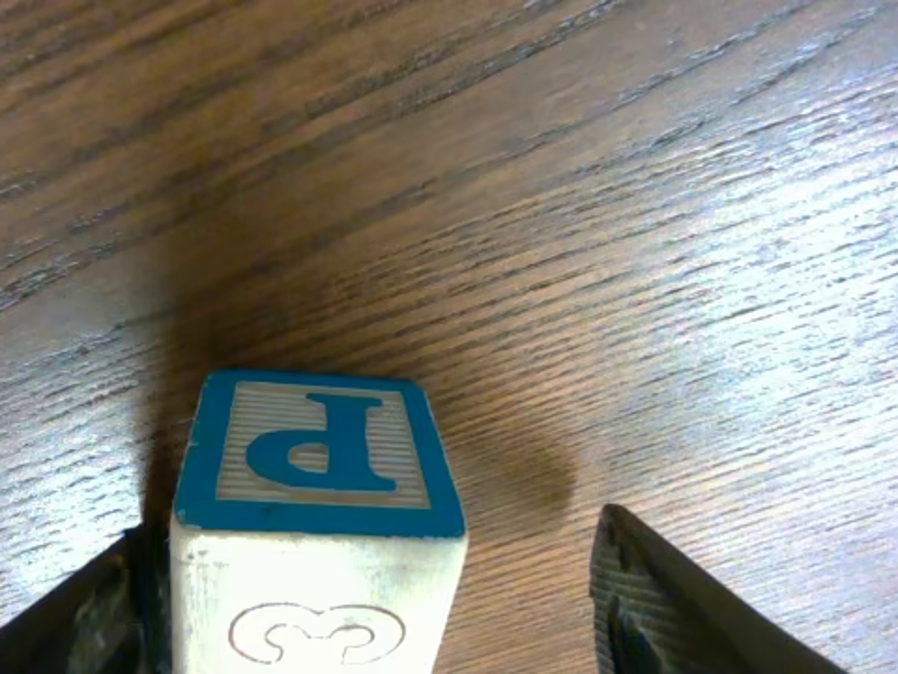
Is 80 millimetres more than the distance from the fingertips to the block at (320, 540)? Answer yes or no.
yes
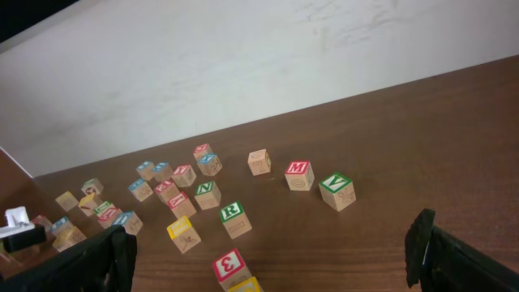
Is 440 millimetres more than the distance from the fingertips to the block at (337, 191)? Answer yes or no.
yes
